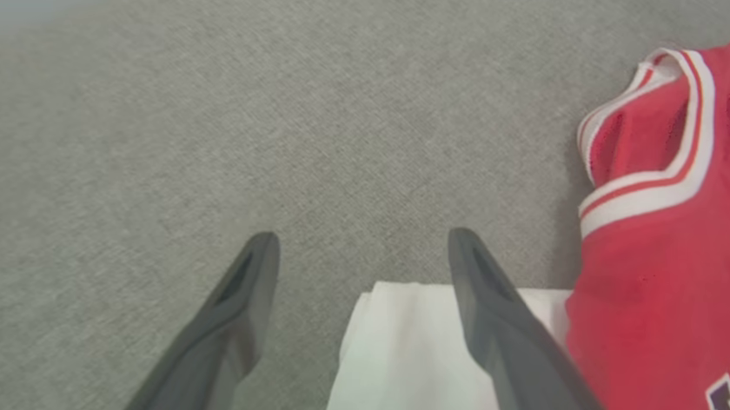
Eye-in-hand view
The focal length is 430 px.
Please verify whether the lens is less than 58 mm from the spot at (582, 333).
no
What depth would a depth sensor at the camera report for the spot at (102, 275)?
168 mm
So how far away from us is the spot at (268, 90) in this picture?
213 mm
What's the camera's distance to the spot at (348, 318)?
165 mm
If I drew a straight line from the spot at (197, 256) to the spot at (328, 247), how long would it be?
52 mm
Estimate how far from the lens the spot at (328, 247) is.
177 mm
